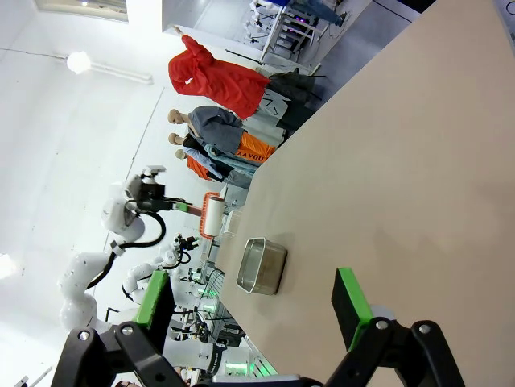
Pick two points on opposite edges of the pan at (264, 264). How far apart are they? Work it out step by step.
Physical span ≈ 11.6 cm
Opposite edges: (255, 293), (269, 240)
Span in pixels = √((269 - 255)² + (293 - 240)²) = 55 px
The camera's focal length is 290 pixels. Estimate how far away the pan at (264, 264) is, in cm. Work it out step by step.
Distance = focal length · physical span / span in pixels = 290 · 11.6 / 55 = 61.2 cm
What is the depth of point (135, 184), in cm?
83.8
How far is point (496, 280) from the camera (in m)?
0.17
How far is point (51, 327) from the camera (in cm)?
294.6
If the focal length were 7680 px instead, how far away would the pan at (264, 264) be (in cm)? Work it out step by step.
Distance = focal length · physical span / span in pixels = 7680 · 11.6 / 55 = 1619.8 cm
